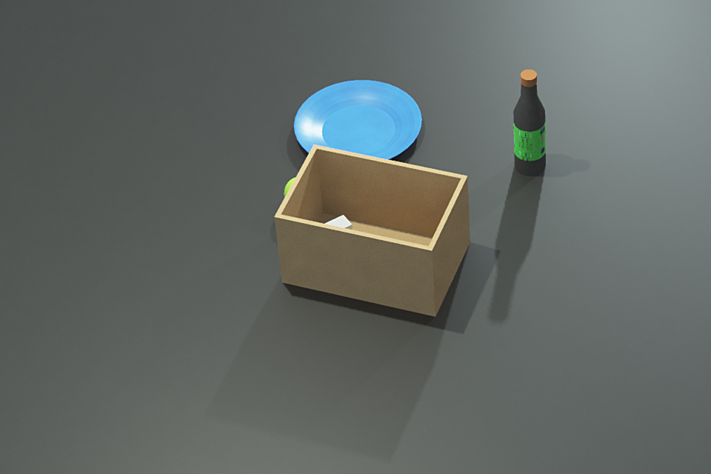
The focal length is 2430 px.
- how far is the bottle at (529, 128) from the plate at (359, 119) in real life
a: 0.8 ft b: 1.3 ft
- b
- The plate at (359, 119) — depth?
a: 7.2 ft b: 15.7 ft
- b
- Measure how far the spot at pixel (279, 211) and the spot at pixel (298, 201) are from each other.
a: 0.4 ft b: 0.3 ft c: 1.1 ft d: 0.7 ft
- b
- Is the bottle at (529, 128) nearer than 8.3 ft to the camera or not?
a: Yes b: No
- b
